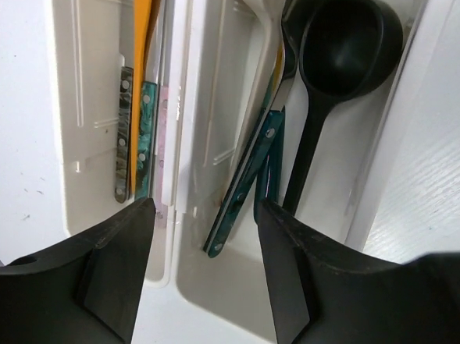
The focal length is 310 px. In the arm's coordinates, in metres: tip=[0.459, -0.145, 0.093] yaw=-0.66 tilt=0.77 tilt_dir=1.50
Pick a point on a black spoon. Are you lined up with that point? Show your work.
Black spoon: at (351, 50)
Going straight down, the gripper lands at: (240, 176)
Gap right in the image ~ 0.056 m
Gap up in the image ~ 0.070 m
Image right, in the arm's axes = (cos(yaw), sin(yaw)) = (cos(-0.66), sin(-0.66)) = (0.790, -0.613)
Image up, in the arm's axes = (-sin(yaw), cos(yaw)) = (0.613, 0.790)
Move = gap right * image right + gap up * image up = 0.056 * (0.790, -0.613) + 0.070 * (0.613, 0.790) = (0.087, 0.021) m
New position = tip + move = (0.459, -0.145) + (0.087, 0.021) = (0.546, -0.124) m
Length of the move = sqrt(0.087**2 + 0.021**2) = 0.089 m
Lined up (within 0.02 m)? 0.089 >= 0.02, so no
